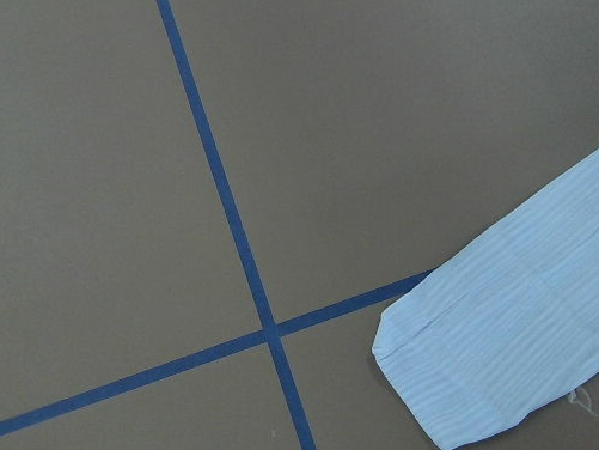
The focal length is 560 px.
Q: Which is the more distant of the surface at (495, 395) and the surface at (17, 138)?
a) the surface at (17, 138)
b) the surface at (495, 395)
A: a)
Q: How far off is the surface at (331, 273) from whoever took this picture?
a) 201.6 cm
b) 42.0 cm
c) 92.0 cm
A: b)
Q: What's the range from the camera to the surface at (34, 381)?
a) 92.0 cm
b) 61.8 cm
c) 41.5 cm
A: c)
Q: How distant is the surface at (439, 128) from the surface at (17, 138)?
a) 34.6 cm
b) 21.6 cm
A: a)
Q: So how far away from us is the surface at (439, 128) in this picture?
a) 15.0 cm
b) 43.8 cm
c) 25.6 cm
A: b)
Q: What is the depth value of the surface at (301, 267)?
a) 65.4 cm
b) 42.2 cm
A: b)
